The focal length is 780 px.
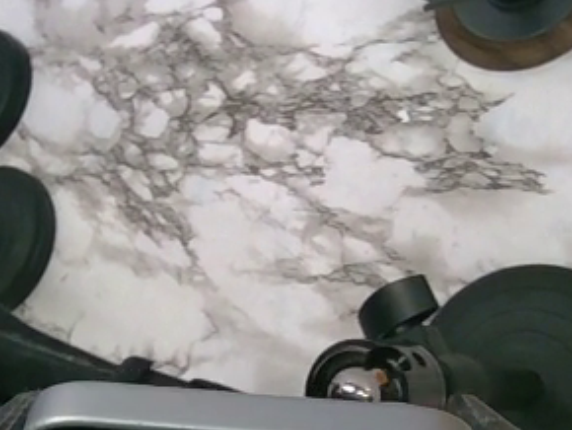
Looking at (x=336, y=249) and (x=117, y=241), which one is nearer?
(x=336, y=249)

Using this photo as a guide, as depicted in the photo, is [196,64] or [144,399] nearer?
[144,399]

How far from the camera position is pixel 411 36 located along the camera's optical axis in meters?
0.451

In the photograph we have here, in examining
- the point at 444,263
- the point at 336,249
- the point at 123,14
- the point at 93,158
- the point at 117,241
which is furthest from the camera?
the point at 123,14

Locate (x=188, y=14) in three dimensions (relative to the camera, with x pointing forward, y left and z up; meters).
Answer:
(0.537, 0.065, 0.132)

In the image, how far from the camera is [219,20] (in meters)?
0.522

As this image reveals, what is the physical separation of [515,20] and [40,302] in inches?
13.26

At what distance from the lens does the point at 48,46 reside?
593mm

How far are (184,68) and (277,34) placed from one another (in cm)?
6.8

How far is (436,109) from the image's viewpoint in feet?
1.401

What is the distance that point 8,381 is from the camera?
0.186 m

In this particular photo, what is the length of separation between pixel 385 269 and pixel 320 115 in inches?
4.17

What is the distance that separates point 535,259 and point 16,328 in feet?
0.862

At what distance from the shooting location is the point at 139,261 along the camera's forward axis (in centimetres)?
48.4

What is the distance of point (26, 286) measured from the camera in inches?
20.19

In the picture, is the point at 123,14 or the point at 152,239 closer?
the point at 152,239

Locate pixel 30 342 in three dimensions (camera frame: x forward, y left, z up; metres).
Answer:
(0.186, 0.062, -0.031)

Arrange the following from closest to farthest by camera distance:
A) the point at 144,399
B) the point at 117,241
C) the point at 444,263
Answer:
the point at 144,399 → the point at 444,263 → the point at 117,241

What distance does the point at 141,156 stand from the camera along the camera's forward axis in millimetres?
512

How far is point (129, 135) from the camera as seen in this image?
52.5cm

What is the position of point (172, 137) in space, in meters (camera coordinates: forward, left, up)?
(0.507, 0.073, 0.049)

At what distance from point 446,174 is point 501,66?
0.209ft

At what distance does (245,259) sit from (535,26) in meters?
0.198
